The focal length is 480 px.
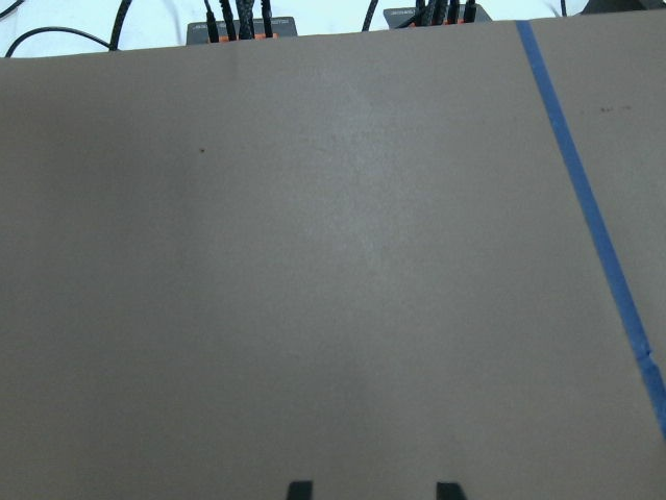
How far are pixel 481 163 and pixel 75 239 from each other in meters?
0.227

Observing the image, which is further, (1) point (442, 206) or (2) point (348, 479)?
(1) point (442, 206)

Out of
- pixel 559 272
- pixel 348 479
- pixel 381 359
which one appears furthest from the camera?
pixel 559 272

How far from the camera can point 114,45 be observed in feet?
1.077

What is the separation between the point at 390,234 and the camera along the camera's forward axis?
0.859 ft

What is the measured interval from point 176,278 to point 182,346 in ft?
0.115

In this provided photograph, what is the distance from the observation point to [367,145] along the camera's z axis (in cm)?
28.3

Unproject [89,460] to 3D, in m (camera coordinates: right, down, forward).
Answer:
(-0.107, 0.093, 0.212)

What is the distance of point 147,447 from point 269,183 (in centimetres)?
14.4

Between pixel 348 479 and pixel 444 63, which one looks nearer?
pixel 348 479

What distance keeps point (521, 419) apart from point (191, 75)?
0.265 metres

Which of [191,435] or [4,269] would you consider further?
[4,269]

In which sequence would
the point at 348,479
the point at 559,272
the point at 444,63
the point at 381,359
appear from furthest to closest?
the point at 444,63 → the point at 559,272 → the point at 381,359 → the point at 348,479

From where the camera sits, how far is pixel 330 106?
0.291 m

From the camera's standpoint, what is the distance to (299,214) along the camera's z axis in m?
0.263

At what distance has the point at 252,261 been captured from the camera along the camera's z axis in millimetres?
251

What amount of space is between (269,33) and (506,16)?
238 mm

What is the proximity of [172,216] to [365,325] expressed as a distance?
11.8 cm

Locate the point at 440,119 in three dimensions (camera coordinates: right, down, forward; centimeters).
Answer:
(6.5, -7.9, 29.2)

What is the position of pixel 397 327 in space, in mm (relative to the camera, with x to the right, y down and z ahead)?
(33, 39, 243)

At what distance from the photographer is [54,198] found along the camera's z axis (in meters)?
0.258

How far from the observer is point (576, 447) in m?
0.226

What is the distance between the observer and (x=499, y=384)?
0.235 metres
